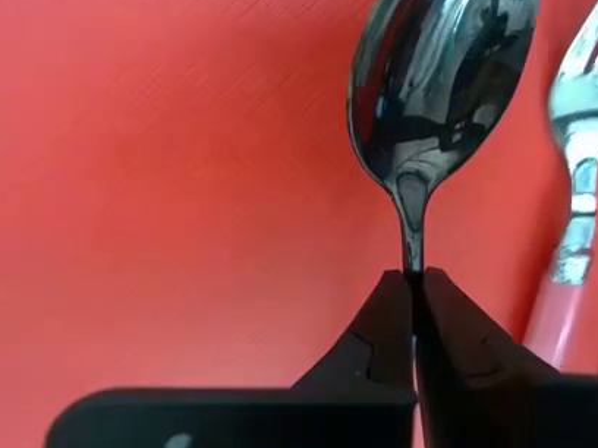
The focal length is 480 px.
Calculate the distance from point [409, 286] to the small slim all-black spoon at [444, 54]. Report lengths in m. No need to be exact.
Roughly 0.04 metres.

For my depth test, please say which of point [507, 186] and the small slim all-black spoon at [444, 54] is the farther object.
Point [507, 186] is more distant.

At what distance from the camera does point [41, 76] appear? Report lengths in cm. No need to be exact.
Estimated at 11 centimetres.

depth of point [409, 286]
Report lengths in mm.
Maybe 93 millimetres.

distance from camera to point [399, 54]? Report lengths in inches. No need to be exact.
Maybe 3 inches.

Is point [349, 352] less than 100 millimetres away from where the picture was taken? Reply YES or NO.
YES

